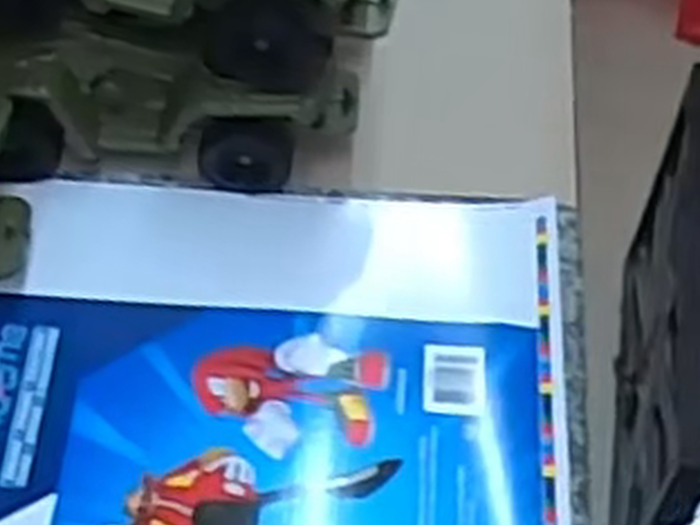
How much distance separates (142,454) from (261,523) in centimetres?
6.1

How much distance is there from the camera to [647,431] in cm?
117.9

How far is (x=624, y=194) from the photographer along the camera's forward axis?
1.443 metres

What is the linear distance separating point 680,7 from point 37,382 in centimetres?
123.1

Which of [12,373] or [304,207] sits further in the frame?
[304,207]

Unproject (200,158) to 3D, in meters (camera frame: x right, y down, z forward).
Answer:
(-0.071, -0.050, 0.624)

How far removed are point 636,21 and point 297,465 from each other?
119.2 cm

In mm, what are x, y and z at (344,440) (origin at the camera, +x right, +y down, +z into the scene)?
(-2, 77, 566)

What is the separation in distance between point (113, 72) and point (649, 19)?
1.133 meters

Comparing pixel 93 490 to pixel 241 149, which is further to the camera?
pixel 241 149

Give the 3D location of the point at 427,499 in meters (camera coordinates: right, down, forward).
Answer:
(0.033, 0.101, 0.555)

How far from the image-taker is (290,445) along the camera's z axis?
56.3cm

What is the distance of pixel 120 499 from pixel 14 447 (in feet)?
0.175

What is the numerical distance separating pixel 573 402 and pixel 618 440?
75.8cm

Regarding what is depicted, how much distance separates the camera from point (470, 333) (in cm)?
59.9

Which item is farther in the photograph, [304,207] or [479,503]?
[304,207]

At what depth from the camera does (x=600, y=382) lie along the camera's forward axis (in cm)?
138.6

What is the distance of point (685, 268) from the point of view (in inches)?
43.54

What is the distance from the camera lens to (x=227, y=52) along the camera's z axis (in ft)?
1.901

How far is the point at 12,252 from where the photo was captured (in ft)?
1.898

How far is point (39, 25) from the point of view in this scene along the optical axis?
1.939 ft
